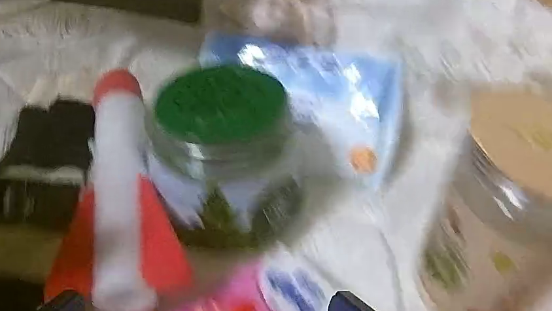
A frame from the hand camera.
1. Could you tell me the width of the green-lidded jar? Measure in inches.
~2.8 in.
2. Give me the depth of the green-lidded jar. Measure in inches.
~8.4 in.
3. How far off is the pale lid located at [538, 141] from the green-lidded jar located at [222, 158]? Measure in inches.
~5.4 in.
